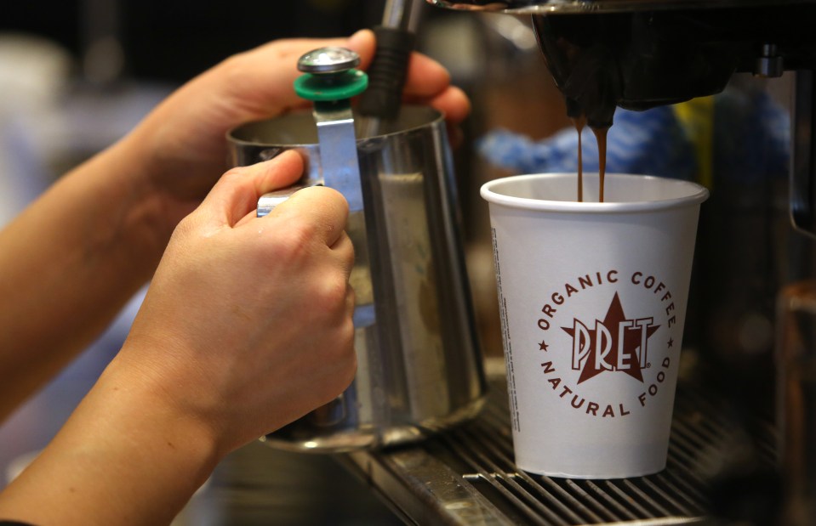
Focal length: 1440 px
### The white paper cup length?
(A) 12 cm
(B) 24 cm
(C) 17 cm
A

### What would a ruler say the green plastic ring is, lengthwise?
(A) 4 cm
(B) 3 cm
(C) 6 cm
B

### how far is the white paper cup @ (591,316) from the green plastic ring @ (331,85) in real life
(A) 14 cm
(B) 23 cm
A

